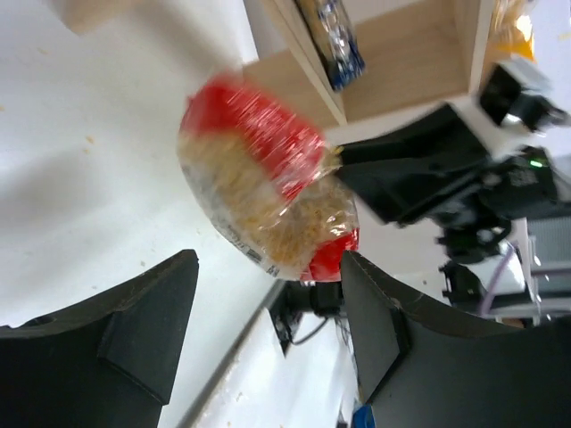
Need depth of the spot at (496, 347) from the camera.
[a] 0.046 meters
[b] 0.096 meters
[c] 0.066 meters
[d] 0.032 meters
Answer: a
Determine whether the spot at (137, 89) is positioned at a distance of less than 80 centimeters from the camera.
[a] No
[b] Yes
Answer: b
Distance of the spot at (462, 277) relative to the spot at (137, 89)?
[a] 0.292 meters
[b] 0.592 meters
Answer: b
